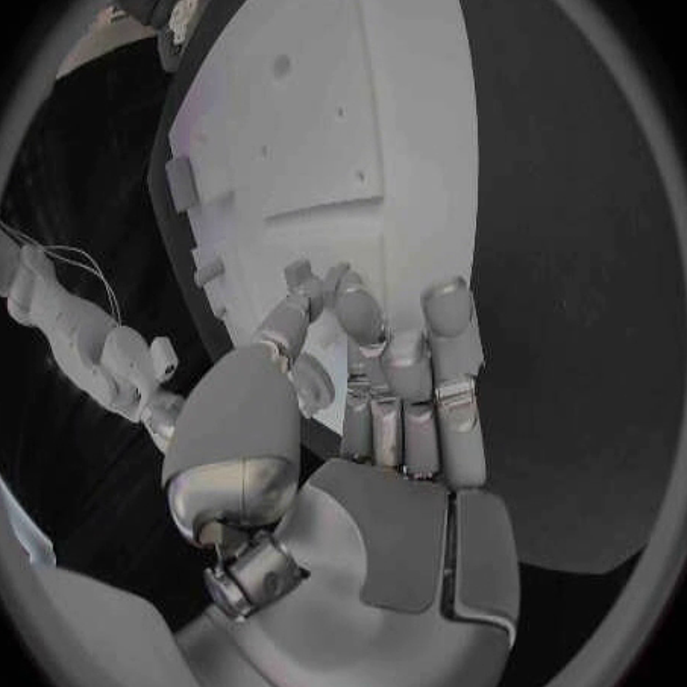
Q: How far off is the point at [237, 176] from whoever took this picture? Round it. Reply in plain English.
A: In camera coordinates, the point at [237, 176] has a depth of 15 cm.
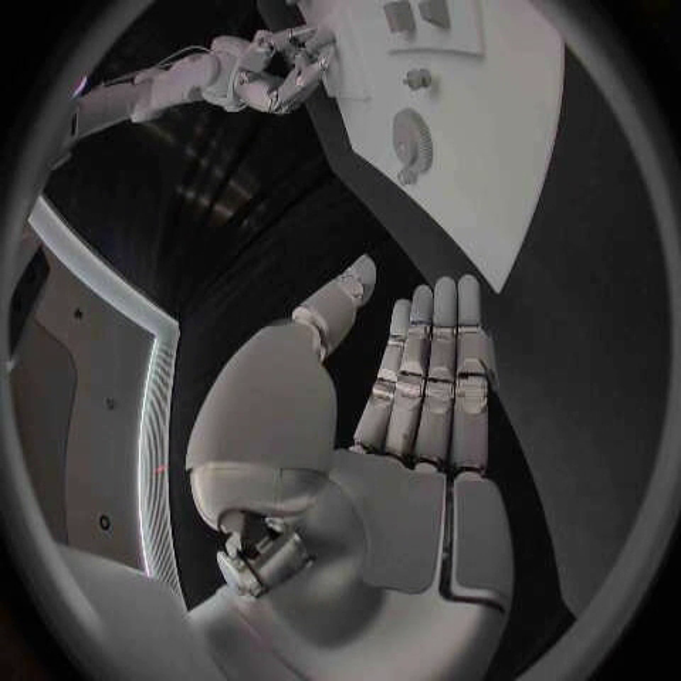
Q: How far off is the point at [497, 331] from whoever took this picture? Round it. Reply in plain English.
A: In camera coordinates, the point at [497, 331] has a depth of 19 cm.
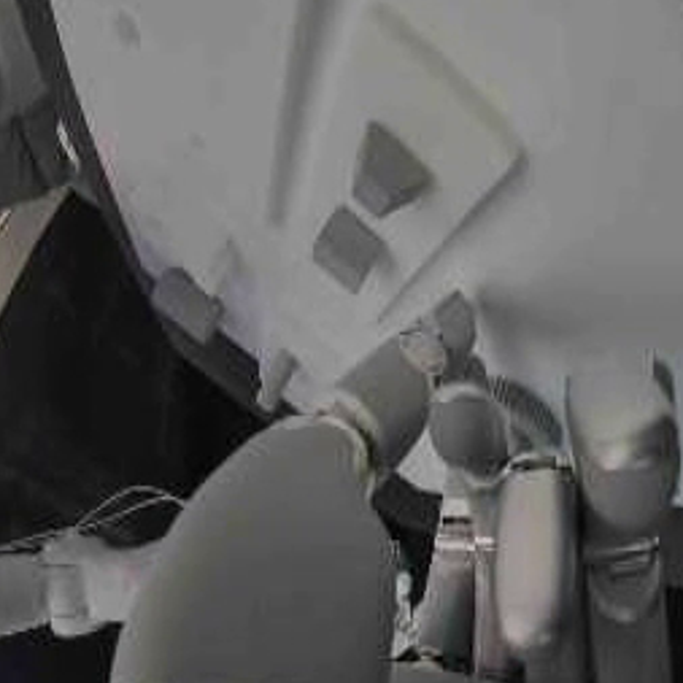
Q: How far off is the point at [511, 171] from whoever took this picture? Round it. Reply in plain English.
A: In camera coordinates, the point at [511, 171] has a depth of 9 cm.
